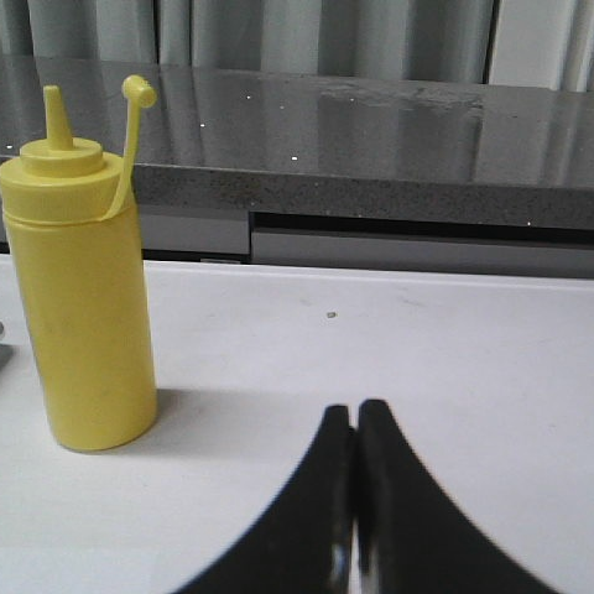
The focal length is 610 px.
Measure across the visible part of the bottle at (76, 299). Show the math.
Physical span ≈ 17.5 cm
Opposite edges: (76, 138), (77, 450)
Span in the image = √((77 − 76)² + (450 − 138)²) = 312 px
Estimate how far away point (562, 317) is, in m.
0.53
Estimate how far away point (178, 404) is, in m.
0.40
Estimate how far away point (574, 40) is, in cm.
105.2
